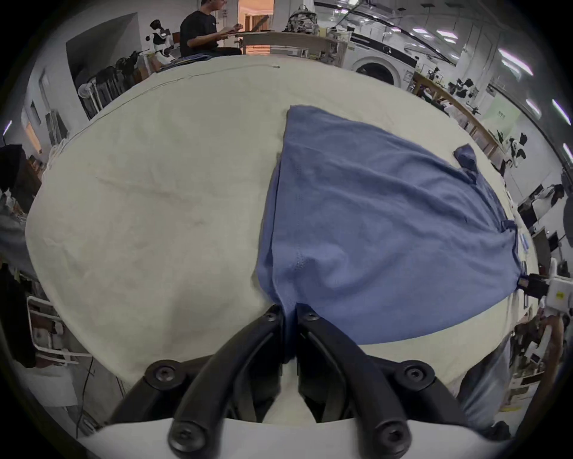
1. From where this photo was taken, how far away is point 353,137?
around 0.193 metres
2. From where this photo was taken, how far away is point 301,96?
around 0.260 metres
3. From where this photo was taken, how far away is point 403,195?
around 0.173 metres
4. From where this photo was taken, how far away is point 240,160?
around 0.168 metres
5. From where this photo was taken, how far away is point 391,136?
around 0.204 metres
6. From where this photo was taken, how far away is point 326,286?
around 0.132 metres
